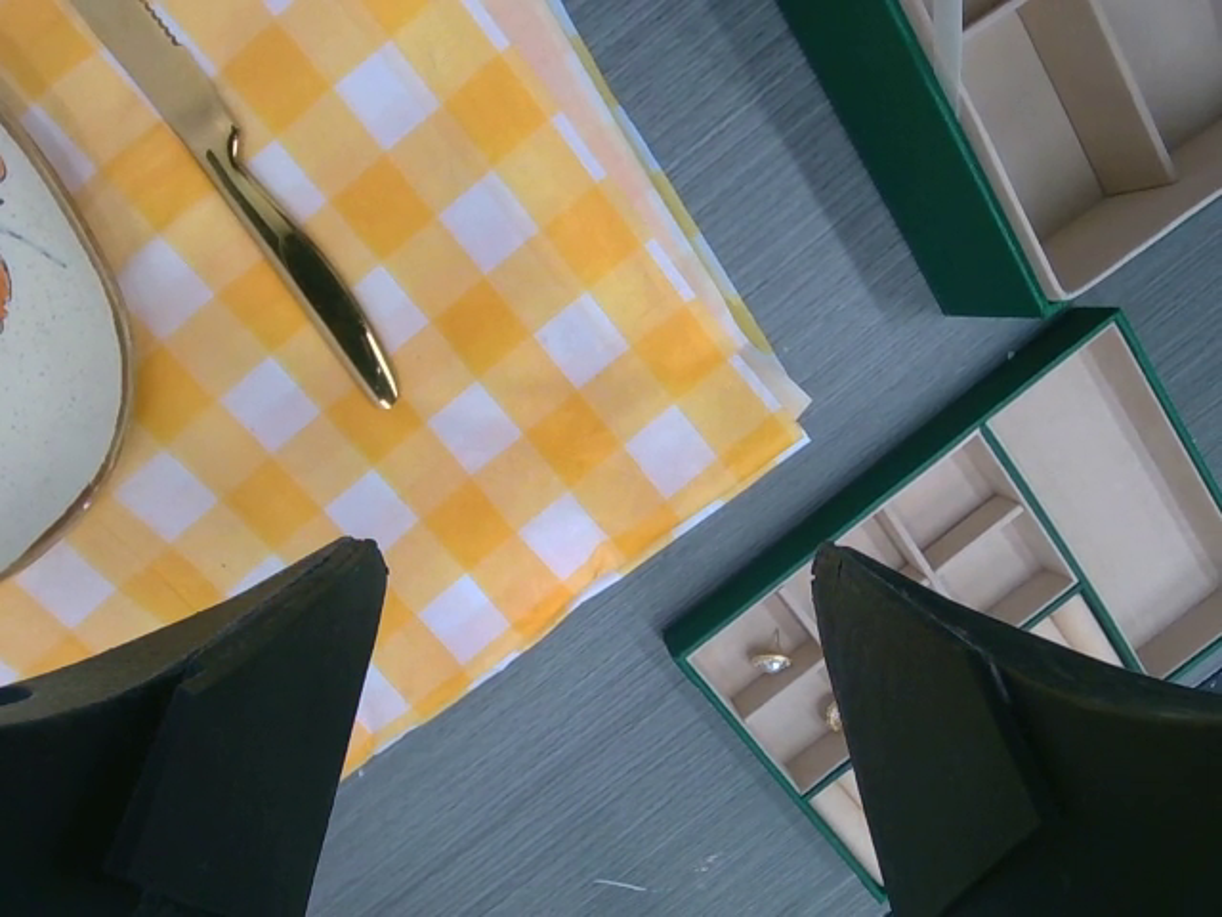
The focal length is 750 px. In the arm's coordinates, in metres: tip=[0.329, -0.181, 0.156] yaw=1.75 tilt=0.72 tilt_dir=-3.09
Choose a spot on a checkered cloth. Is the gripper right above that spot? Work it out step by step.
Checkered cloth: at (587, 405)
Spot straight below the gripper: (560, 455)
Offset right in the picture ≈ 0.010 m
Offset up in the picture ≈ 0.017 m
Picture right, in the arm's axes = (cos(yaw), sin(yaw)) = (cos(1.75), sin(1.75)) = (-0.178, 0.984)
Picture up, in the arm's axes = (-sin(yaw), cos(yaw)) = (-0.984, -0.178)
Move = offset right × picture right + offset up × picture up = 0.010 × (-0.178, 0.984) + 0.017 × (-0.984, -0.178) = (-0.019, 0.007) m
New position = tip + move = (0.329, -0.181) + (-0.019, 0.007) = (0.310, -0.174) m
Length of the move = √((-0.019)² + 0.007²) = 0.02025 m
Lined up (within 0.02 m)? 0.02025 ≥ 0.02, so no
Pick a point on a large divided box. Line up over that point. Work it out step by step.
Large divided box: at (1054, 501)
Spot straight below the gripper: (560, 455)
Offset right in the picture ≈ 0.208 m
Offset up in the picture ≈ -0.023 m
Picture right, in the arm's axes = (cos(yaw), sin(yaw)) = (cos(1.75), sin(1.75)) = (-0.178, 0.984)
Picture up, in the arm's axes = (-sin(yaw), cos(yaw)) = (-0.984, -0.178)
Move = offset right × picture right + offset up × picture up = 0.208 × (-0.178, 0.984) + (-0.023) × (-0.984, -0.178) = (-0.014, 0.209) m
New position = tip + move = (0.329, -0.181) + (-0.014, 0.209) = (0.315, 0.028) m
Length of the move = √((-0.014)² + 0.209²) = 0.209 m
Already lined up (within 0.02 m)? 0.209 ≥ 0.02, so no
